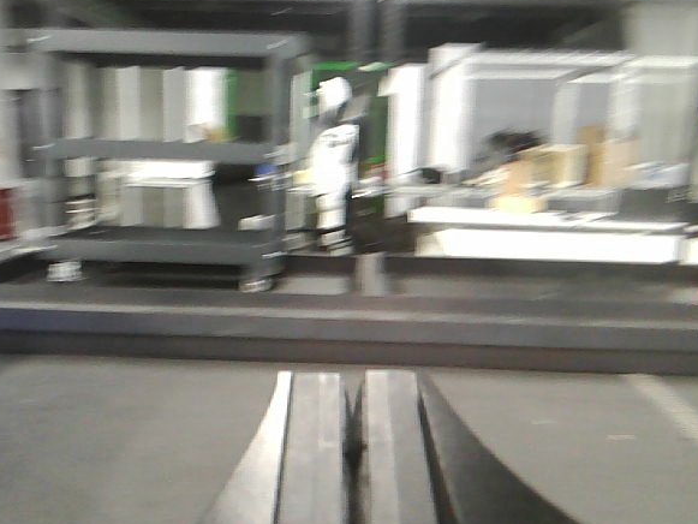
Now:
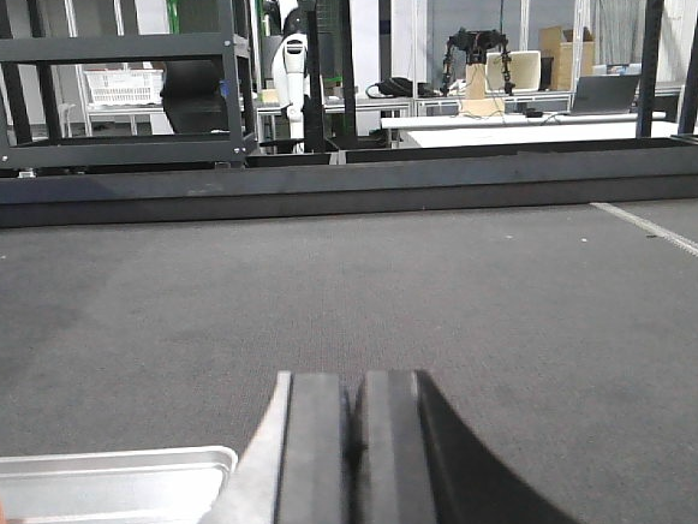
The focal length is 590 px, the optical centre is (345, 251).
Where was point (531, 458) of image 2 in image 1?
out of view
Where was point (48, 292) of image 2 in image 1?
[66, 464]
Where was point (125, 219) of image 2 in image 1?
[152, 353]
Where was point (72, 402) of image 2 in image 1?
out of view
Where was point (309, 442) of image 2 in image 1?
moved
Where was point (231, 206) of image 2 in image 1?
[258, 348]
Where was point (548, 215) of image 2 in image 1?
[582, 391]
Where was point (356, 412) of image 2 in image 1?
on the gripper
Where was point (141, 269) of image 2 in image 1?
[161, 435]
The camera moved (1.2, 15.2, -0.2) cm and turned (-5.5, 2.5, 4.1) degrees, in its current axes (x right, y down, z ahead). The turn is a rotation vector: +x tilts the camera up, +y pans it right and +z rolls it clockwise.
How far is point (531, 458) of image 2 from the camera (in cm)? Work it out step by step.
In image 1: out of view, so can't triangulate
Estimated depth ~ 36.7 cm
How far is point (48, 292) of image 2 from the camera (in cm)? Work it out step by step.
In image 1: (66, 464)
Lens distortion: small
Corrected for the turn = (66, 464) rotated by (5.5, -2.5, -4.1) degrees = (57, 426)
Disparity in y = 426 - 292 = 134 px
Pixels from centre = 426 - 251 = 175 px
Depth = (focal length * move down - pixels from centre * move ahead) / disparity = (590 * 15.2 - 175 * (-0.2)) / 134 = (8968 - (-35)) / 134 = 9003 / 134 = 67.2 cm
